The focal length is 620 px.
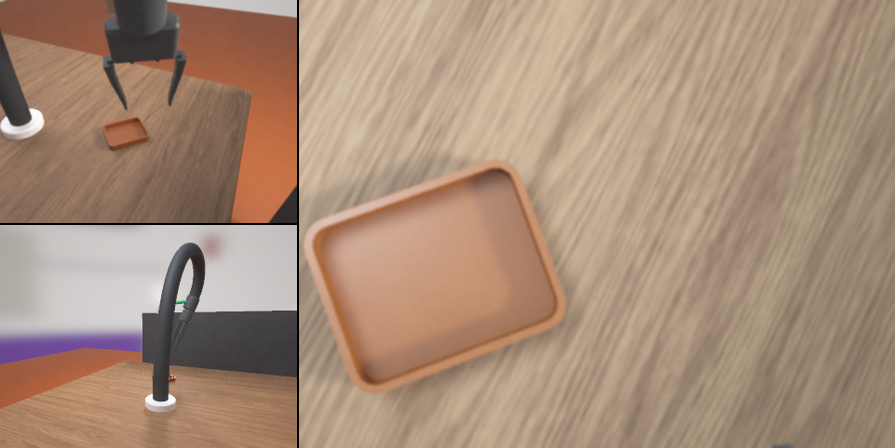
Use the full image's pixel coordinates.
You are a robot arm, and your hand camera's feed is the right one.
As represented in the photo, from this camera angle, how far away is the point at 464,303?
261 millimetres

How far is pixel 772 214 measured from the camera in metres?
0.293

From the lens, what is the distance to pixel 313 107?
25.7 centimetres

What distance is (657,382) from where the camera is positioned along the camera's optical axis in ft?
0.911

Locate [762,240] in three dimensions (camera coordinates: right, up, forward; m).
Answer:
(0.074, -0.008, 0.291)

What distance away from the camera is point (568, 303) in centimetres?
27.2

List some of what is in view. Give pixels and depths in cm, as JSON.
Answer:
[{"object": "tray", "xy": [434, 275], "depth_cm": 25.9}]

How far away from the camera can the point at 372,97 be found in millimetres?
262

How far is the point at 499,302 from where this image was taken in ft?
0.865

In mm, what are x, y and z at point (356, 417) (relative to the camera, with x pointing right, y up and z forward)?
(-101, -82, 252)

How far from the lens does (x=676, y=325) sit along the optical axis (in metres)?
0.281
